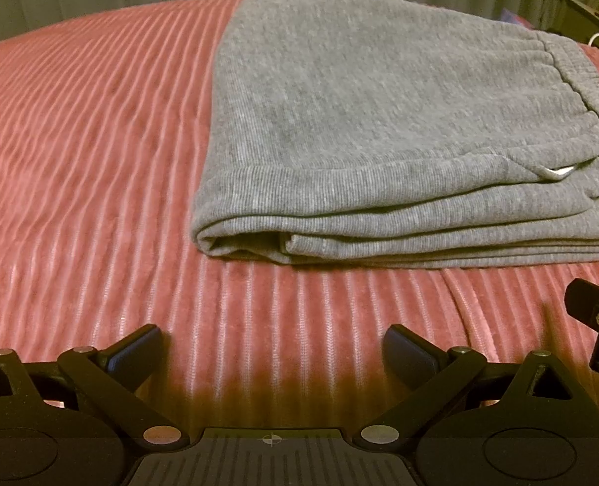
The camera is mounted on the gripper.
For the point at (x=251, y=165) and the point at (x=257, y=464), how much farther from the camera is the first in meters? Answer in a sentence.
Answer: The point at (x=251, y=165) sits 0.108 meters further back.
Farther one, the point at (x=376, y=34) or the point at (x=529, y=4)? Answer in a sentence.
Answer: The point at (x=529, y=4) is the farther one.
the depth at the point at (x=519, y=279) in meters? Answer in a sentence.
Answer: It's about 0.200 meters away.
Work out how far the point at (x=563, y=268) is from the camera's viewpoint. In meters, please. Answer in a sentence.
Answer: I'd estimate 0.206 meters.
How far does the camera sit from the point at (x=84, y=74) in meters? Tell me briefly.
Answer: 0.282 meters or so.
